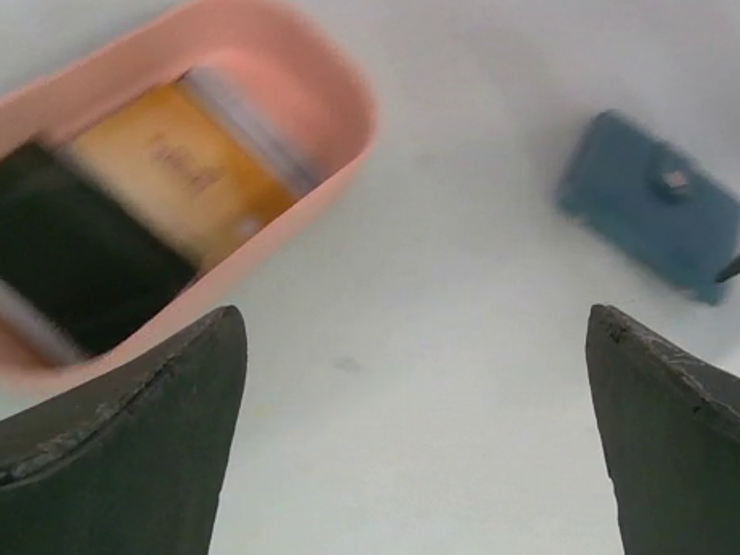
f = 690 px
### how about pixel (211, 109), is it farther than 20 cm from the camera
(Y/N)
Y

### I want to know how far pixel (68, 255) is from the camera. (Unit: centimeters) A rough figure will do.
27

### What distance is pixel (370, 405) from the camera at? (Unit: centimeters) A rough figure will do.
30

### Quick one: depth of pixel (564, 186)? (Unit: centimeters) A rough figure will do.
36

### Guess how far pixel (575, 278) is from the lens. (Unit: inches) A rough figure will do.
14

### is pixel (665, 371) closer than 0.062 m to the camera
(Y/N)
N

